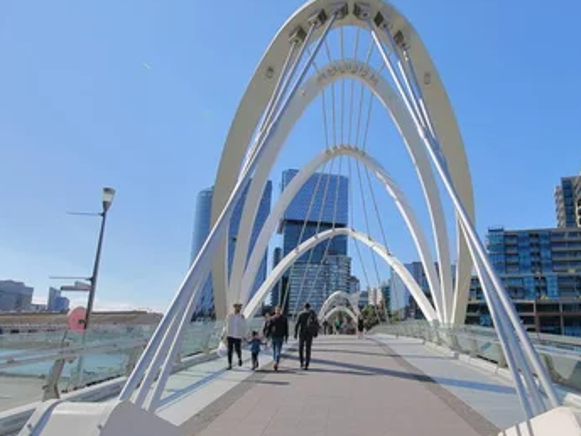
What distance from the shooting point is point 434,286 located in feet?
83.8

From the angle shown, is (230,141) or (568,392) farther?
(230,141)

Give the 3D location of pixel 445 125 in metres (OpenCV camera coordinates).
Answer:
(6.99, -4.12, 19.36)

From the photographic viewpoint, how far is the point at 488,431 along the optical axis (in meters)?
5.12

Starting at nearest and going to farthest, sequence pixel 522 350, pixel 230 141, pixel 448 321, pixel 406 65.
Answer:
pixel 522 350 → pixel 406 65 → pixel 230 141 → pixel 448 321

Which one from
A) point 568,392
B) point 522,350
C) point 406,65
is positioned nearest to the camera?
point 522,350

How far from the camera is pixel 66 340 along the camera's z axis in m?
8.10

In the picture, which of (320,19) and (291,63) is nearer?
(291,63)

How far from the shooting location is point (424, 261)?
28068 millimetres

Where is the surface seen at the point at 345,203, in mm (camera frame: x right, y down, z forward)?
(9965, -2420, 77117)

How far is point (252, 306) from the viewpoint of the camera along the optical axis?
27254 mm

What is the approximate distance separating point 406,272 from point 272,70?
2100 centimetres

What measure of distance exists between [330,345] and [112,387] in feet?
45.6

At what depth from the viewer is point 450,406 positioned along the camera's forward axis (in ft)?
21.5

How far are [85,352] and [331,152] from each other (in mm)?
26528

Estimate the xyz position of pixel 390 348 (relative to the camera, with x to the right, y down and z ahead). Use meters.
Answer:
(4.36, 5.63, 18.33)

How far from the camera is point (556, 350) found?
6515 mm

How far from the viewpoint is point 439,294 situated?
24.7 m

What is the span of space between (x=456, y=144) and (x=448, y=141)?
416 millimetres

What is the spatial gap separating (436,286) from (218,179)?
14.4 m

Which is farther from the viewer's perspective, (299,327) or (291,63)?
(291,63)

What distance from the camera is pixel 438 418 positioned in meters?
5.86

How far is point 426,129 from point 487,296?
516cm
